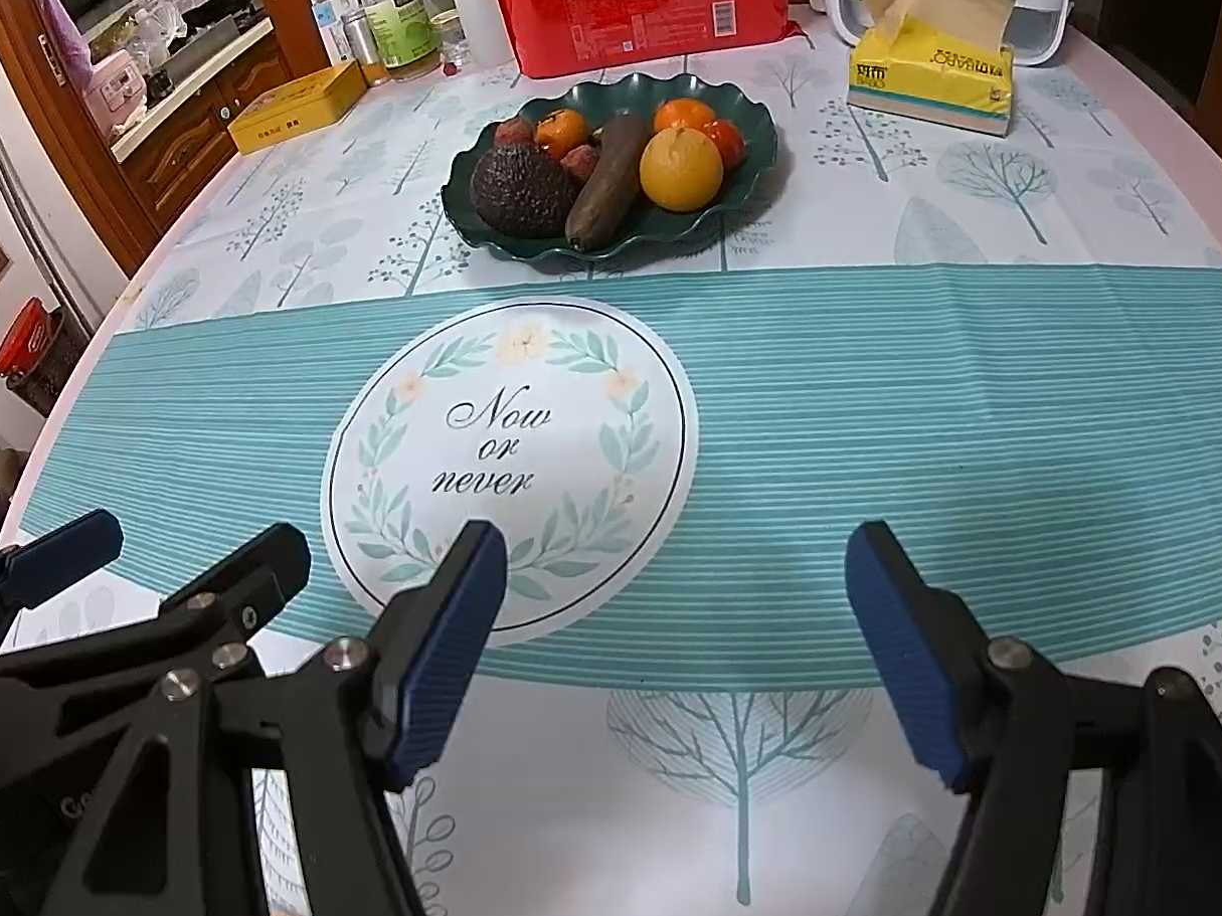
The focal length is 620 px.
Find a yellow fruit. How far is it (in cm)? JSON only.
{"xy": [681, 164], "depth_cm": 35.1}
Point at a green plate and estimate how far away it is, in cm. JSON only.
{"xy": [625, 92], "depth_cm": 48.6}
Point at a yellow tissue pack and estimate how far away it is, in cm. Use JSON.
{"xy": [932, 54], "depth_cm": 40.7}
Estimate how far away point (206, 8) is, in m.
1.327
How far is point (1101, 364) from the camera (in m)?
0.274
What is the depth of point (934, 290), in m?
0.323
